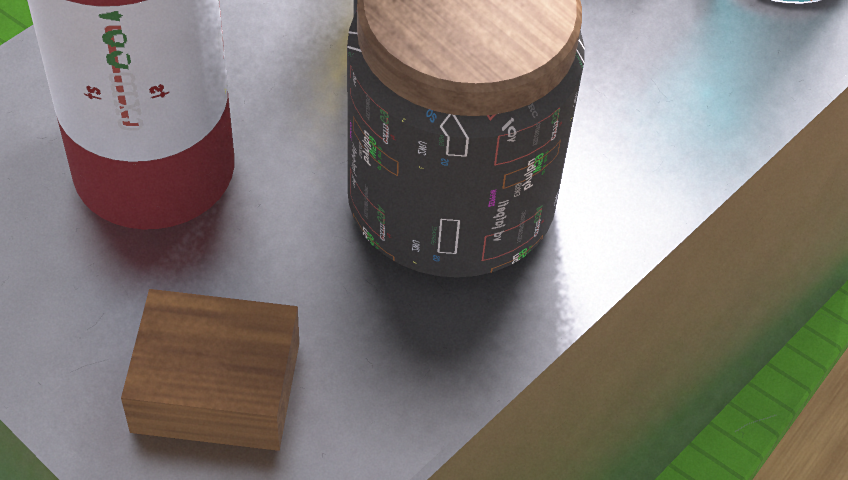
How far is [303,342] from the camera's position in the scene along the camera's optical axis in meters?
0.517

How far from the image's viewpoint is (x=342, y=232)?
54.4 cm

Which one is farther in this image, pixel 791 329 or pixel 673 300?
pixel 791 329

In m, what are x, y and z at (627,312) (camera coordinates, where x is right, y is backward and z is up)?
(0.075, -0.551, -0.027)

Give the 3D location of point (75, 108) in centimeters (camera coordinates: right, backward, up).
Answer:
(-11.4, -49.3, 4.3)

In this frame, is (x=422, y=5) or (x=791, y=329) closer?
(x=422, y=5)

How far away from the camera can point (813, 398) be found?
166.5 cm

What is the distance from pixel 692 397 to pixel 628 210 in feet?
0.723

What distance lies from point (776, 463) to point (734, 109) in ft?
3.618

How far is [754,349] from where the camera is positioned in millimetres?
797

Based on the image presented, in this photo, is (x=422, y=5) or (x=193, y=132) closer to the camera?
(x=422, y=5)

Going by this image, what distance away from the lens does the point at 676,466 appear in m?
0.815

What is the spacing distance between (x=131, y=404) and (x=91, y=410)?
0.027 metres

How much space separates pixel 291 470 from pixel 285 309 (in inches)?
2.07

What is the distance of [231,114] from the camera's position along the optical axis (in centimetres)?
57.3

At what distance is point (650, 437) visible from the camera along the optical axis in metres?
0.729

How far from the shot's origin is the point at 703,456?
81.9cm

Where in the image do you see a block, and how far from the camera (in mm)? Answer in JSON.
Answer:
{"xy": [212, 369], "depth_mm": 482}
